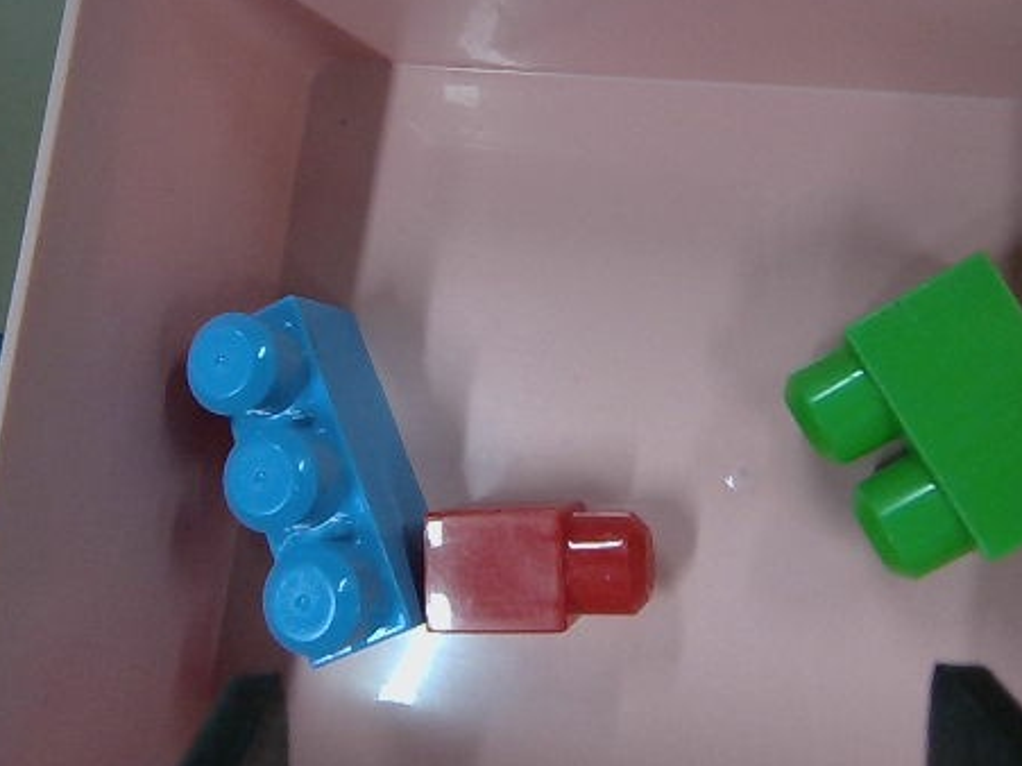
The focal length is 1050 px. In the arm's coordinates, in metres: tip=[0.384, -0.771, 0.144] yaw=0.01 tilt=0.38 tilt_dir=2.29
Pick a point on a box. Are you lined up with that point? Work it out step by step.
Box: at (606, 132)
Going straight down, the gripper lands at: (696, 616)
Offset right in the picture ≈ -0.019 m
Offset up in the picture ≈ 0.139 m
Picture right, in the arm's axes = (cos(yaw), sin(yaw)) = (cos(0.01), sin(0.01)) = (1.000, 0.010)
Picture up, in the arm's axes = (-sin(yaw), cos(yaw)) = (-0.010, 1.000)
Move = offset right * picture right + offset up * picture up = -0.019 * (1.000, 0.010) + 0.139 * (-0.010, 1.000) = (-0.020, 0.139) m
Target = tip + move = (0.384, -0.771) + (-0.020, 0.139) = (0.364, -0.632) m
Distance to move = sqrt((-0.020)^2 + 0.139^2) = 0.140 m
Lined up (within 0.02 m)? 0.140 >= 0.02, so no
